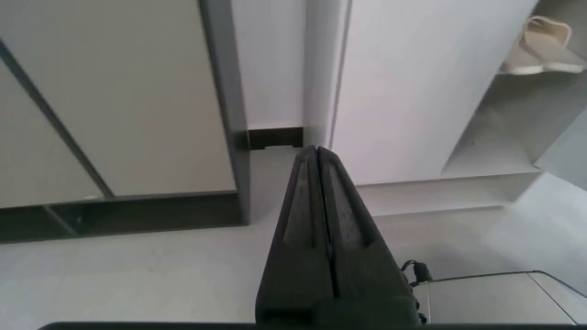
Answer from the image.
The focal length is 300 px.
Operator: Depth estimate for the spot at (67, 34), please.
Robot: It's about 308 millimetres away.
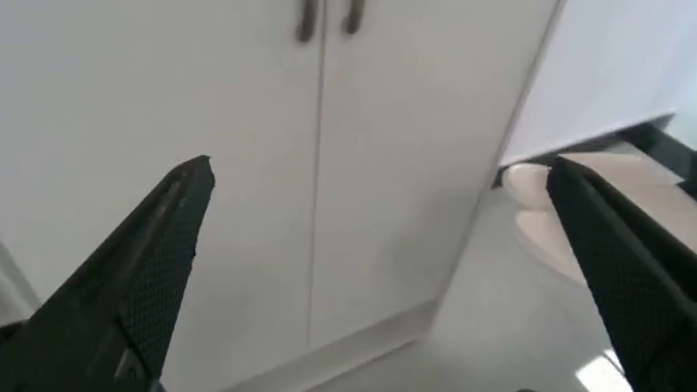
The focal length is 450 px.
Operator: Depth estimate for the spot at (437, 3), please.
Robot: It's about 284 millimetres away.
